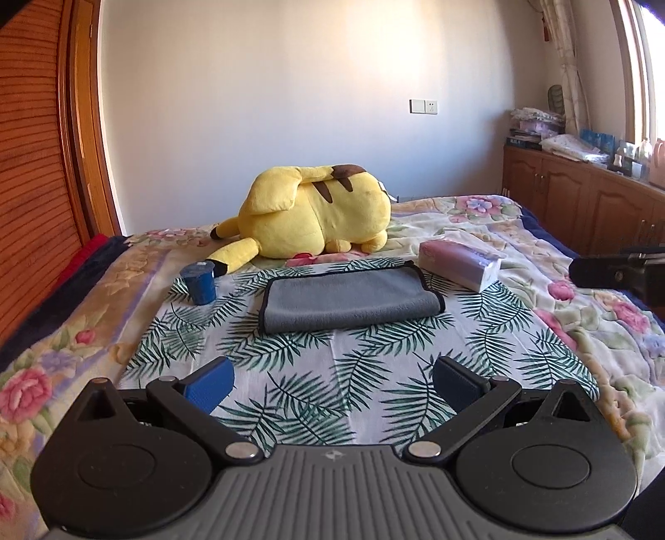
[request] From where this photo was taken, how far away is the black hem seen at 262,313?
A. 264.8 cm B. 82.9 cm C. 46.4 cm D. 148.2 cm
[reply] C. 46.4 cm
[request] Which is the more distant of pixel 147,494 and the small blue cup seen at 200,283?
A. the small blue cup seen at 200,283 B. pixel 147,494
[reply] A. the small blue cup seen at 200,283
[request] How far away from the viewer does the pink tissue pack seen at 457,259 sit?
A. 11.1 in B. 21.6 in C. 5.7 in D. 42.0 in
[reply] B. 21.6 in
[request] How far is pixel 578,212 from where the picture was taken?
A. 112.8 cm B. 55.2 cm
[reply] A. 112.8 cm
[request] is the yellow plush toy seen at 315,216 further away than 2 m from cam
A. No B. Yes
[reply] A. No
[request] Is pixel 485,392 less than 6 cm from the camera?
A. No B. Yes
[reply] A. No
